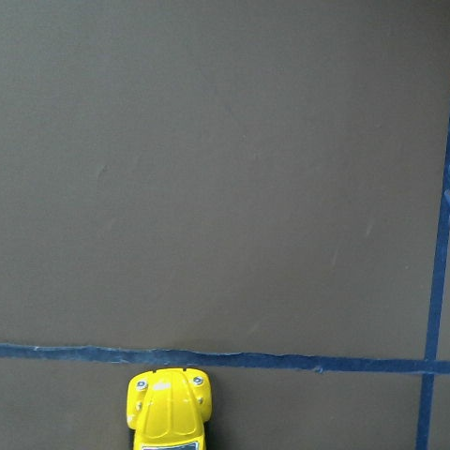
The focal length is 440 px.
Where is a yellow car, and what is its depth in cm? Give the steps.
Pixel: (169, 400)
Edges: (127, 409), (211, 409)
Apparent span = 211 - 127 = 84 px
Real span ≈ 4.7 cm
Depth = focal length · real span / apparent span = 440 · 4.7 / 84 = 24.6 cm
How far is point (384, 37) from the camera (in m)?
0.299
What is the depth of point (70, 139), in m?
0.252
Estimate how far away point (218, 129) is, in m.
0.273
